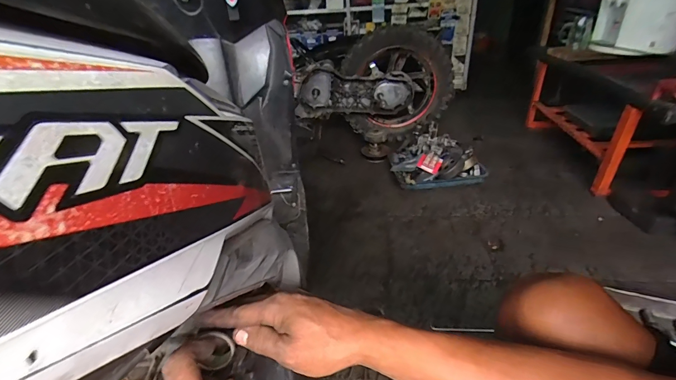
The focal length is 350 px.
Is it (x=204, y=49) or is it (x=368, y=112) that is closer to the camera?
(x=204, y=49)

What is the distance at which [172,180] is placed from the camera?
0.498 ft

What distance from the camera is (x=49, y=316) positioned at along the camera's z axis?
92mm

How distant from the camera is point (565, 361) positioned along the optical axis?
0.281 m

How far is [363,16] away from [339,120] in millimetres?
634

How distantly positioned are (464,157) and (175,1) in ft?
3.505

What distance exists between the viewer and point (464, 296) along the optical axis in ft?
2.902

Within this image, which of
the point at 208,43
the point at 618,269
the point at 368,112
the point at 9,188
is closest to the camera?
the point at 9,188

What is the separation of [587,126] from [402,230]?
74.6 cm

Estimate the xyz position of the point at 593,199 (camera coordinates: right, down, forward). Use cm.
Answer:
(82.1, 3.1, 112.4)

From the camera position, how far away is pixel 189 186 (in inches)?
6.50

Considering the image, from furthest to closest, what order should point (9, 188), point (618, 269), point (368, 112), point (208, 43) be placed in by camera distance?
point (368, 112) > point (618, 269) > point (208, 43) > point (9, 188)

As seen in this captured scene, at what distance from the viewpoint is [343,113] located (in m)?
1.504

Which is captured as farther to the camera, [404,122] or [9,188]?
[404,122]

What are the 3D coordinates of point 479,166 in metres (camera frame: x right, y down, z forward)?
(0.513, -0.084, 1.271)

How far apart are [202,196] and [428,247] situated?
951 millimetres

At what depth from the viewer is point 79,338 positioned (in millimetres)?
99

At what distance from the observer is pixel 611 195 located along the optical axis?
3.566 ft

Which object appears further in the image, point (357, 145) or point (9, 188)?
point (357, 145)

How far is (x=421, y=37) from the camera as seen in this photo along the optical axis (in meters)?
1.310

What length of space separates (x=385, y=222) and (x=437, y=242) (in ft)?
0.598

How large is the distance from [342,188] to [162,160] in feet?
3.909

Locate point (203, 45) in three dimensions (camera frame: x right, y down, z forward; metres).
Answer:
(-0.272, -0.294, 0.711)
